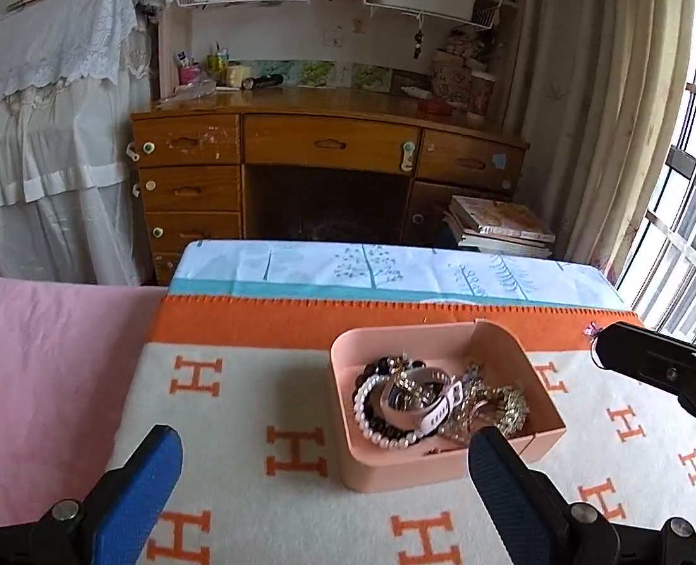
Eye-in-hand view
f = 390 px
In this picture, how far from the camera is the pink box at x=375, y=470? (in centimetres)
Roughly 23.1 cm from the viewpoint.
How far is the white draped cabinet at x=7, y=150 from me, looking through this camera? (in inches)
32.6 in or so.
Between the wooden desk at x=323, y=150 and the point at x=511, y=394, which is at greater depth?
the wooden desk at x=323, y=150
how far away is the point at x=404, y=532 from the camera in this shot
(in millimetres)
Depth: 229 mm.
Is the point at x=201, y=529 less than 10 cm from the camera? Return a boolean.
False
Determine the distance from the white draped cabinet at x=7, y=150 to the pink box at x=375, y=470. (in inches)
The distance is about 53.7 in.
